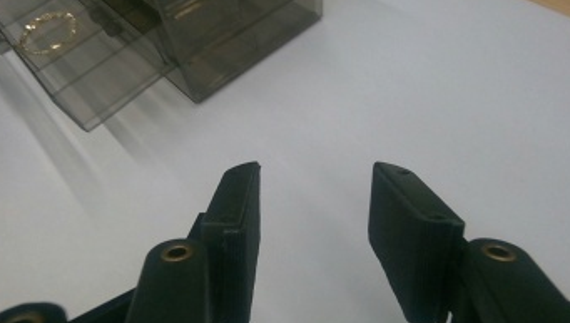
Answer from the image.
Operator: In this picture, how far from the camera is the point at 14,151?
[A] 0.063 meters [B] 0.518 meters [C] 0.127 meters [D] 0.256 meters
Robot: D
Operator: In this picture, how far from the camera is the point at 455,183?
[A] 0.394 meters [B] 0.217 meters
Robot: B
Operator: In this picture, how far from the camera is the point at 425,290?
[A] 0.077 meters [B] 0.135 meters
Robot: A
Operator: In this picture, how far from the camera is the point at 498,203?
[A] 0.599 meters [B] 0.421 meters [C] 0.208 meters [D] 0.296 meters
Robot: C
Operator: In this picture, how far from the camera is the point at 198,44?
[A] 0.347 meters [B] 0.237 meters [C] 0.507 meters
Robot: B
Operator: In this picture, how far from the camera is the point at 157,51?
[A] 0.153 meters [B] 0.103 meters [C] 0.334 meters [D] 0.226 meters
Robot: D
